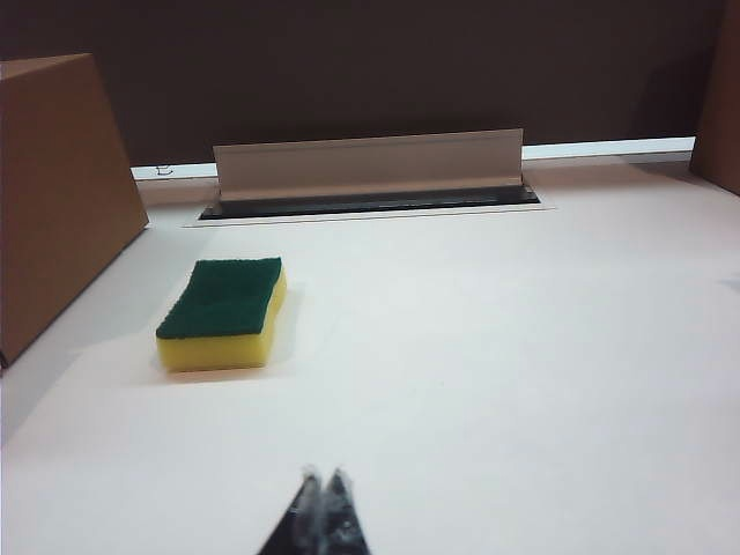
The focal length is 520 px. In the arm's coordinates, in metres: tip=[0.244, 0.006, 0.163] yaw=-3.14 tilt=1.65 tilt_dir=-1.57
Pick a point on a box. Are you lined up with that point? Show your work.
Box: at (71, 202)
Going straight down, the gripper lands: below the picture
Offset right in the picture ≈ -0.256 m
Offset up in the picture ≈ 0.344 m
Picture right, in the arm's axes = (cos(yaw), sin(yaw)) = (cos(-3.14), sin(-3.14)) = (-1.000, -0.002)
Picture up, in the arm's axes = (-sin(yaw), cos(yaw)) = (0.002, -1.000)
Move = offset right × picture right + offset up × picture up = -0.256 × (-1.000, -0.002) + 0.344 × (0.002, -1.000) = (0.257, -0.343) m
Goal = tip + move = (0.244, 0.006) + (0.257, -0.343) = (0.501, -0.337) m
Distance to move = √(0.257² + (-0.343)²) = 0.429 m
Lined up (within 0.02 m)? 0.429 ≥ 0.02, so no
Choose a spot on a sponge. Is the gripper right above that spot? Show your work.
Sponge: at (220, 326)
Going straight down, the gripper lands: below the picture
Offset right in the picture ≈ -0.105 m
Offset up in the picture ≈ 0.222 m
Picture right, in the arm's axes = (cos(yaw), sin(yaw)) = (cos(-3.14), sin(-3.14)) = (-1.000, -0.002)
Picture up, in the arm's axes = (-sin(yaw), cos(yaw)) = (0.002, -1.000)
Move = offset right × picture right + offset up × picture up = -0.105 × (-1.000, -0.002) + 0.222 × (0.002, -1.000) = (0.105, -0.222) m
Goal = tip + move = (0.244, 0.006) + (0.105, -0.222) = (0.349, -0.216) m
Distance to move = √(0.105² + (-0.222)²) = 0.246 m
Lined up (within 0.02 m)? 0.246 ≥ 0.02, so no
